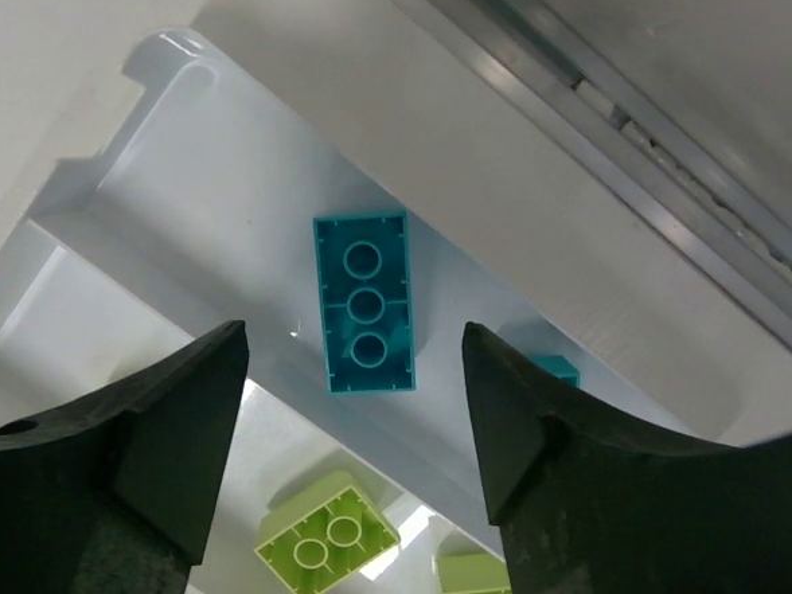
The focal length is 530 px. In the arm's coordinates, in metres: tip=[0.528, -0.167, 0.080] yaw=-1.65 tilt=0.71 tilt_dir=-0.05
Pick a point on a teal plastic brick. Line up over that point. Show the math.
Teal plastic brick: at (363, 265)
Going straight down, the gripper lands at: (360, 306)
Offset right in the image ≈ 0.002 m
Offset up in the image ≈ 0.014 m
Image right, in the arm's axes = (cos(yaw), sin(yaw)) = (cos(-1.65), sin(-1.65)) = (-0.079, -0.997)
Image up, in the arm's axes = (-sin(yaw), cos(yaw)) = (0.997, -0.079)
Move = offset right × image right + offset up × image up = 0.002 × (-0.079, -0.997) + 0.014 × (0.997, -0.079) = (0.014, -0.003) m
Goal = tip + move = (0.528, -0.167) + (0.014, -0.003) = (0.542, -0.170) m
Distance to move = √(0.014² + (-0.003)²) = 0.014 m
Lined up to begin with (within 0.02 m)? 0.014 < 0.02, so yes
